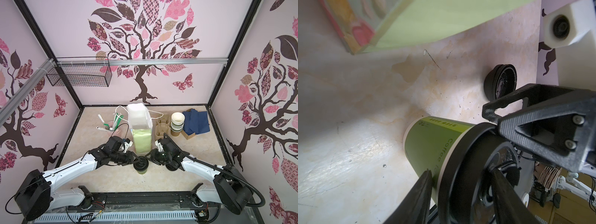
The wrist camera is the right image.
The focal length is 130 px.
- Which of the takeout coffee seen at [427, 145] and point [488, 173] is the camera farther from?
- Between the takeout coffee seen at [427, 145] and point [488, 173], the one lying at greater depth is the takeout coffee seen at [427, 145].
- What's the depth of point [405, 78] in this frame?
- Looking through the camera, point [405, 78] is about 162 mm away.
- Give me the range from the camera to point [431, 185].
- Point [431, 185] has a depth from the camera of 96 mm.
- Can you tell how far point [357, 116] is from the camera?
- Seen from the camera, point [357, 116] lies at a depth of 140 mm.
- From where the camera sits, does point [583, 56] lie nearer than point [485, 42]? Write 1 for yes and 0 for no.
- 1
- Please report the distance between the lens and point [390, 81].
- Seen from the camera, point [390, 81] lies at a depth of 153 mm.
- Kindly provide the distance between point [583, 56] and the takeout coffee seen at [427, 145].
- A straight line from point [583, 56] to the takeout coffee seen at [427, 145] would be 168 mm long.
